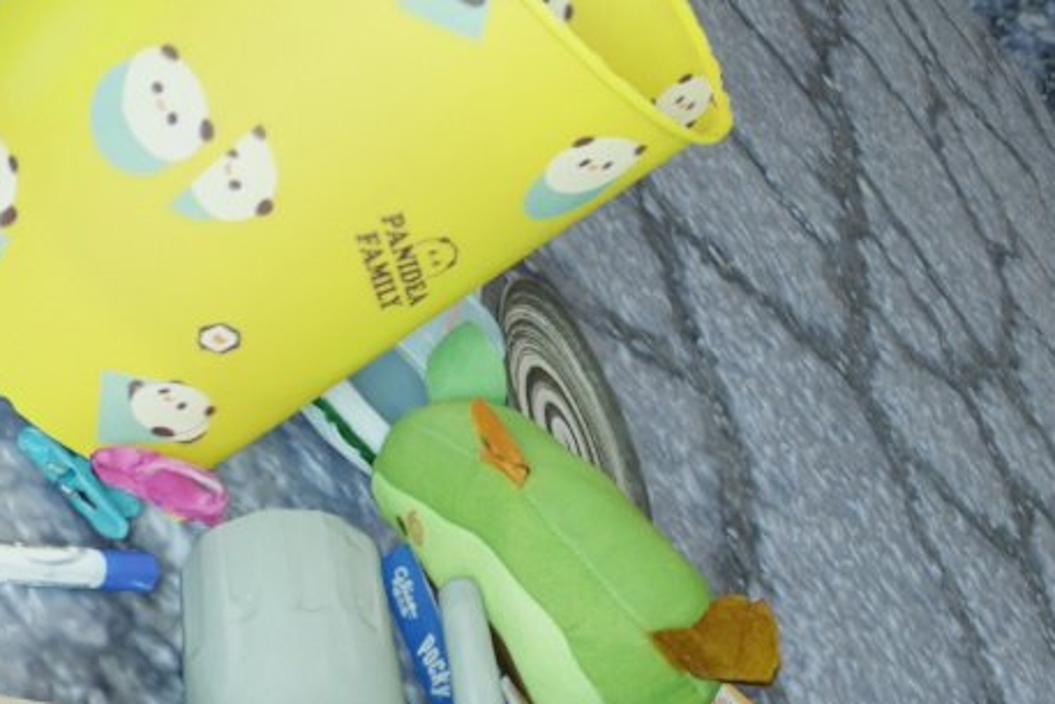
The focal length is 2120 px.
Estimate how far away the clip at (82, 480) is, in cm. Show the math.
Opposite edges: (17, 433), (131, 527)
Real size ≈ 5.6 cm
Size in the image = sqrt((131 - 17)^2 + (527 - 433)^2) = 148 px
Depth = focal length * real size / size in the image = 2120 * 5.6 / 148 = 80.2 cm
